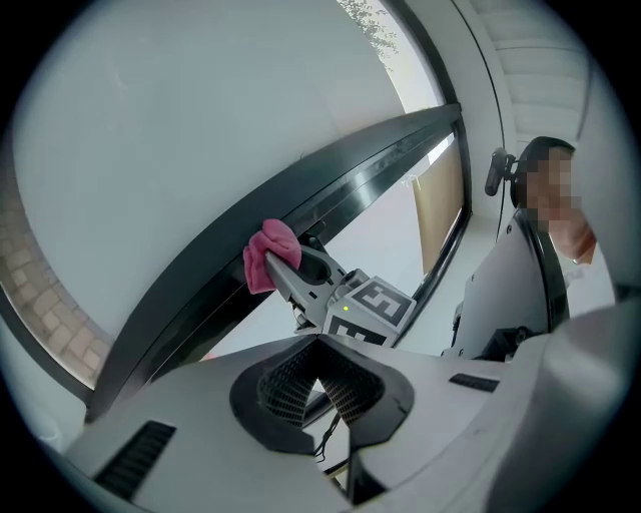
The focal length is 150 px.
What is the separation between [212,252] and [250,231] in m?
0.070

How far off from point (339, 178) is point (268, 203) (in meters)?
0.145

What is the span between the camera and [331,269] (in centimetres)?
22.5

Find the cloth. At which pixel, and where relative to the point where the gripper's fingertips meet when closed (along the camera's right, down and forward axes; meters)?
[280,236], offset (-0.064, -0.076, 0.100)

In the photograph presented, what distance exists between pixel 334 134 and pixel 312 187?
164 mm

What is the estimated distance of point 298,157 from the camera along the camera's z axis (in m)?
0.275

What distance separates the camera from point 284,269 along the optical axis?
19.9cm

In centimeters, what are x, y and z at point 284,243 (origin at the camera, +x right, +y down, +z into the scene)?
(-5.0, -1.3, 20.9)

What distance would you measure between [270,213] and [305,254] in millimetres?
90

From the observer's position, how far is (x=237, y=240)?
0.726 feet

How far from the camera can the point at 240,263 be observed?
0.223 m

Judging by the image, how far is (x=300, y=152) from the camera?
0.901 feet

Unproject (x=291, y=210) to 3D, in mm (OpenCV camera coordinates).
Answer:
(-49, -72, 251)

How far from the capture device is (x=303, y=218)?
10.27 inches

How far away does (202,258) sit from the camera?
0.203 metres
